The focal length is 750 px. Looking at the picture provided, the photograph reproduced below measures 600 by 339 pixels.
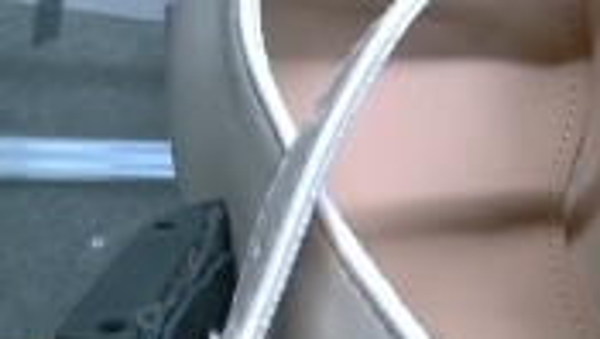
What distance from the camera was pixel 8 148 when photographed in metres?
1.353

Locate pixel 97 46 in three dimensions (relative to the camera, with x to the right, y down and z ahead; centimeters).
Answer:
(-39.8, -24.1, 156.3)

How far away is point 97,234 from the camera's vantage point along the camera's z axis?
50.44 inches

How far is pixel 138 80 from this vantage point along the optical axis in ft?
5.004

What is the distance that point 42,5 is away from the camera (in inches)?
63.06

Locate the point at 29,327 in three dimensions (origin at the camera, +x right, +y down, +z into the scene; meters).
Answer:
(-0.412, 0.244, 1.163)

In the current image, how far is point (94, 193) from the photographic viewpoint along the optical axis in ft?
4.359

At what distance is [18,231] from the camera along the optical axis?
1260 mm

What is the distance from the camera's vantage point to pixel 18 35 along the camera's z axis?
153.3cm

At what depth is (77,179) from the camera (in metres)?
1.340

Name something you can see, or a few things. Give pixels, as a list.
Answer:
- pale sandal (450, 227)

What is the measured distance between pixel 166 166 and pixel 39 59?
13.53 inches
